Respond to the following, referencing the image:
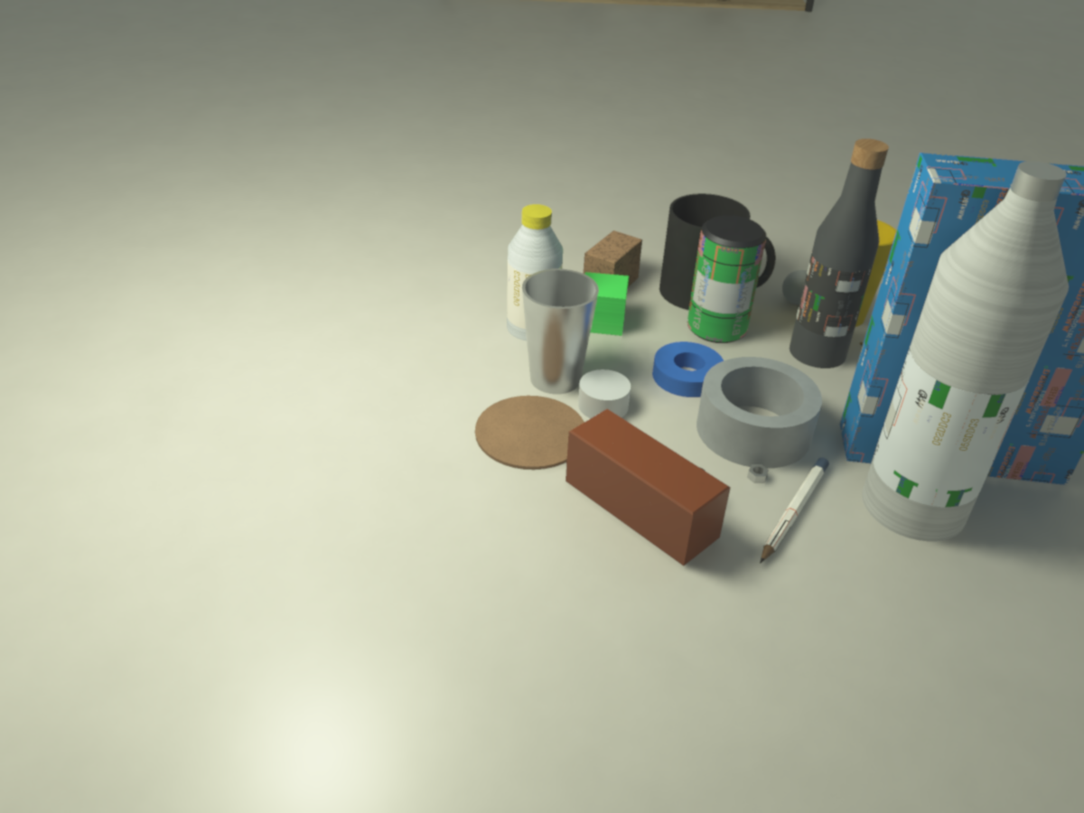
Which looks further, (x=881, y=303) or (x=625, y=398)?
(x=625, y=398)

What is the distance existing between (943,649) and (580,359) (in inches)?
15.99

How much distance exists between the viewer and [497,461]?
33.46 inches

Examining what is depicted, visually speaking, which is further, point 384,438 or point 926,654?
point 384,438

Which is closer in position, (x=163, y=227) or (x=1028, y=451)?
(x=1028, y=451)

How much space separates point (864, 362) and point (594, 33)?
1244mm

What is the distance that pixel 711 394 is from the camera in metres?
0.862

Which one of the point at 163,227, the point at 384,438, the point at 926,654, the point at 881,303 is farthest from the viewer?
the point at 163,227

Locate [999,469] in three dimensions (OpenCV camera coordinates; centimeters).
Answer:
(41.2, 5.7, 85.1)

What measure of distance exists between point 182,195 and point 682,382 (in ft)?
2.413

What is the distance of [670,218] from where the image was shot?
40.56 inches

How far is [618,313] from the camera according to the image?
1001mm

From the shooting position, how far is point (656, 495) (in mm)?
745

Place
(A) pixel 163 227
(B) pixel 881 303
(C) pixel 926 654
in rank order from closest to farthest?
(C) pixel 926 654
(B) pixel 881 303
(A) pixel 163 227

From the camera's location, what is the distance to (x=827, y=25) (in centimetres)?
195.9

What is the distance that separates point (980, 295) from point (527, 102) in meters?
1.046

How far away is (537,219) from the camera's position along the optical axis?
93.1cm

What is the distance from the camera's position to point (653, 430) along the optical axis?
894 mm

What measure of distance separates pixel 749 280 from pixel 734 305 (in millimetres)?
30

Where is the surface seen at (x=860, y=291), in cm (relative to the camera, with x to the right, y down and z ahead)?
(31.5, -11.4, 93.3)

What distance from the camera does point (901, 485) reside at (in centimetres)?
77.2

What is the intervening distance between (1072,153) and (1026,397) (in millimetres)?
873

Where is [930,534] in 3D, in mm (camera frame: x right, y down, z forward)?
(324, 106, 786)
